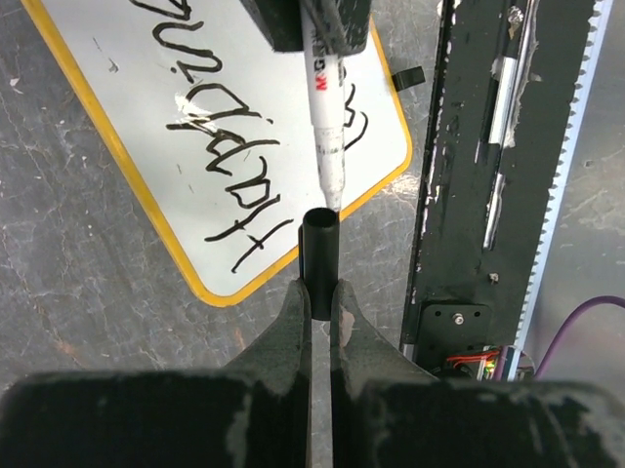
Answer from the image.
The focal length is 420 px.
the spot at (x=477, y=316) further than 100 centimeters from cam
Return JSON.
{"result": false}
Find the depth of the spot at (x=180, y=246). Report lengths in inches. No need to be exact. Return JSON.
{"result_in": 8}
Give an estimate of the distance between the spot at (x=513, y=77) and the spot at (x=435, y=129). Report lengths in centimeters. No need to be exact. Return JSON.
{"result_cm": 7}
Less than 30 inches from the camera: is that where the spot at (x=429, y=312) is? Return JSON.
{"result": true}
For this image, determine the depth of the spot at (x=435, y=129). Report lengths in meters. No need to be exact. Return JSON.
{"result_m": 0.36}
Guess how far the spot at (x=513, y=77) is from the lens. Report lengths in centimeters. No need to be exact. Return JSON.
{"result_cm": 34}
